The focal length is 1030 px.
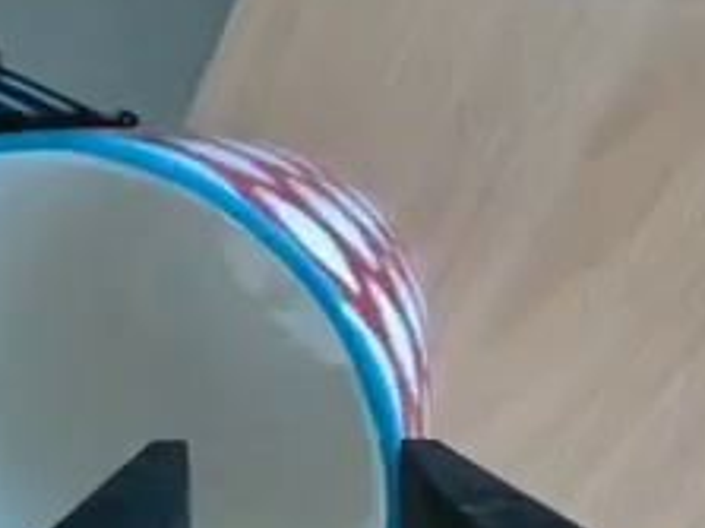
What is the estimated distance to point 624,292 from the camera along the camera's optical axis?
21.2cm

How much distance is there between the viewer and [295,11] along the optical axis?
0.210 meters

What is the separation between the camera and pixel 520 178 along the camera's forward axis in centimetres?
21.0

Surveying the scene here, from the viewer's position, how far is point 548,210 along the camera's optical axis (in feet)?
0.693

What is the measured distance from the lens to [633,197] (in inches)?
8.21

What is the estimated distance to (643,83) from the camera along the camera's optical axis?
204mm

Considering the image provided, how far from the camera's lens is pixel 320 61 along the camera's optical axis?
0.211 m

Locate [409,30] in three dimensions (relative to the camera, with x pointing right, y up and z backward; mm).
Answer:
(10, 46, -208)

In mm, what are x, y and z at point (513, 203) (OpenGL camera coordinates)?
(31, 12, -212)

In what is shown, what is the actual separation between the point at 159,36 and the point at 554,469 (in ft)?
3.457

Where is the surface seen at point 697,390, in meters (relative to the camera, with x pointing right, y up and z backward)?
(0.068, -0.026, -0.214)

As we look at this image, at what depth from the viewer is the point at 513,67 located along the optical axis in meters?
0.207

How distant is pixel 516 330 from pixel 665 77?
56mm

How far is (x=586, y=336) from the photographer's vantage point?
215 millimetres
